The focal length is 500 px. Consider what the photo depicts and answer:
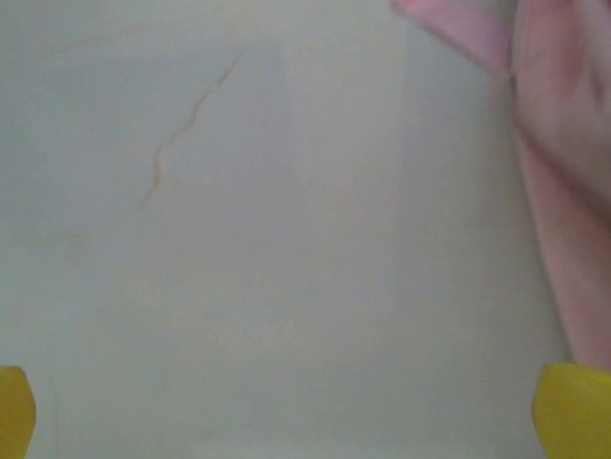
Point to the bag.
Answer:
[609,131]

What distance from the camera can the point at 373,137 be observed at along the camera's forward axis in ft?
0.69

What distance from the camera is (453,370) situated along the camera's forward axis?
0.488 ft

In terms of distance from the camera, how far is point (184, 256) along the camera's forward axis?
184 mm

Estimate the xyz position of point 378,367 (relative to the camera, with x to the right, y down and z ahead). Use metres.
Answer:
(0.021, 0.041, 0.152)

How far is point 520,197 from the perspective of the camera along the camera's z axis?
0.605 feet

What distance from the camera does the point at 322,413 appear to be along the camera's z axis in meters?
0.14

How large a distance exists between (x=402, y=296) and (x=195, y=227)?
3.20 inches

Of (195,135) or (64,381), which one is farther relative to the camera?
(195,135)

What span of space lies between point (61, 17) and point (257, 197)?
0.22 m

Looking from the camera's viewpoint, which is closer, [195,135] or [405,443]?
[405,443]

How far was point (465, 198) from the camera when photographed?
7.34 inches

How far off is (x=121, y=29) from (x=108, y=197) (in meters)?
0.14

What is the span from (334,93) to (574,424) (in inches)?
6.91

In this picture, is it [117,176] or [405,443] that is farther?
[117,176]

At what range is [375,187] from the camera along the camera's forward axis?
7.63 inches

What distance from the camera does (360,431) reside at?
0.14m

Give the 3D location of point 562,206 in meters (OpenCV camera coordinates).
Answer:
(0.087, -0.008, 0.173)
